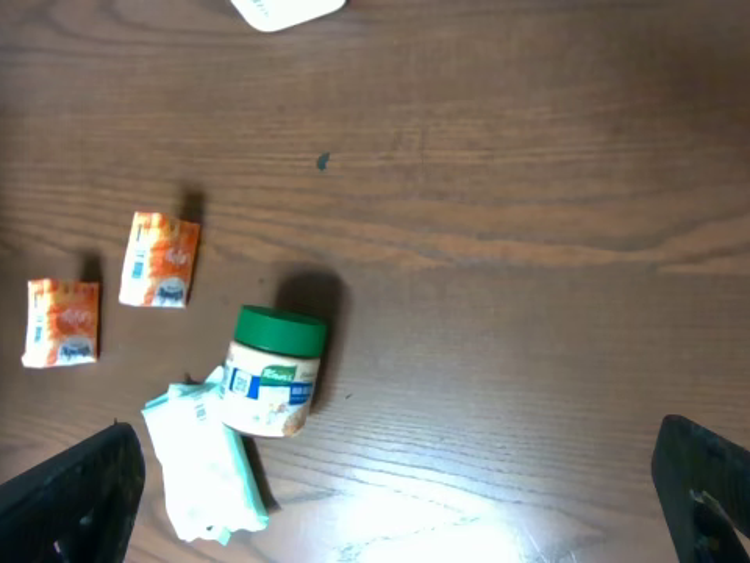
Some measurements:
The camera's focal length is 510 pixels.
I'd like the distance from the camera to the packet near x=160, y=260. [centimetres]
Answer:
40.5 cm.
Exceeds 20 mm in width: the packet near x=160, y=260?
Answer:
Yes.
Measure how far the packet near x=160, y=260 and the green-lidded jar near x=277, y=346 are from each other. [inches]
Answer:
5.3 in.
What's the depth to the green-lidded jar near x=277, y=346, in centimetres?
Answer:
34.9 cm.
